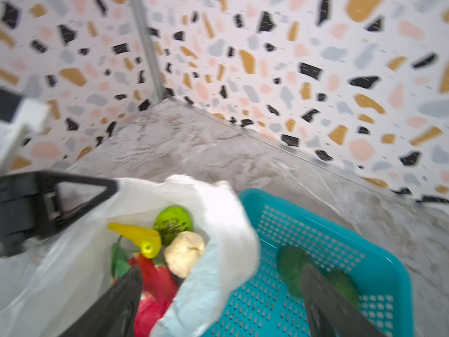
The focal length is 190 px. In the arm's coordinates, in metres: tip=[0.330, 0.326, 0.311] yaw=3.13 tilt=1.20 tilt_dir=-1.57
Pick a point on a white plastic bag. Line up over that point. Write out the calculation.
White plastic bag: at (70, 281)
Where the gripper would land: (227, 325)
Error right in the picture: about -0.200 m
Error up in the picture: about 0.036 m
Picture right, in the arm's axes = (cos(yaw), sin(yaw)) = (cos(3.13), sin(3.13)) = (-1.000, 0.012)
Picture up, in the arm's axes = (-sin(yaw), cos(yaw)) = (-0.012, -1.000)
Move = error right * picture right + error up * picture up = -0.200 * (-1.000, 0.012) + 0.036 * (-0.012, -1.000) = (0.200, -0.038) m
Goal = tip + move = (0.330, 0.326) + (0.200, -0.038) = (0.530, 0.288) m
Length of the move = sqrt(0.200^2 + (-0.038)^2) = 0.204 m
Lined up before the move (within 0.02 m)? 0.204 >= 0.02, so no
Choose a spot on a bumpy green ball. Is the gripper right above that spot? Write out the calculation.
Bumpy green ball: at (173, 221)
Where the gripper would land: (227, 325)
Error right in the picture: about -0.097 m
Error up in the picture: about 0.139 m
Picture right, in the arm's axes = (cos(yaw), sin(yaw)) = (cos(3.13), sin(3.13)) = (-1.000, 0.012)
Picture up, in the arm's axes = (-sin(yaw), cos(yaw)) = (-0.012, -1.000)
Move = error right * picture right + error up * picture up = -0.097 * (-1.000, 0.012) + 0.139 * (-0.012, -1.000) = (0.095, -0.140) m
Goal = tip + move = (0.330, 0.326) + (0.095, -0.140) = (0.425, 0.186) m
Length of the move = sqrt(0.095^2 + (-0.140)^2) = 0.169 m
Lined up (within 0.02 m)? 0.169 >= 0.02, so no
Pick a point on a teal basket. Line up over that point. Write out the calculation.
Teal basket: at (262, 311)
Where the gripper would land: (227, 325)
Error right in the picture: about 0.061 m
Error up in the picture: about 0.017 m
Picture right, in the arm's axes = (cos(yaw), sin(yaw)) = (cos(3.13), sin(3.13)) = (-1.000, 0.012)
Picture up, in the arm's axes = (-sin(yaw), cos(yaw)) = (-0.012, -1.000)
Move = error right * picture right + error up * picture up = 0.061 * (-1.000, 0.012) + 0.017 * (-0.012, -1.000) = (-0.061, -0.016) m
Goal = tip + move = (0.330, 0.326) + (-0.061, -0.016) = (0.269, 0.310) m
Length of the move = sqrt((-0.061)^2 + (-0.016)^2) = 0.063 m
Lined up before the move (within 0.02 m)? 0.063 >= 0.02, so no
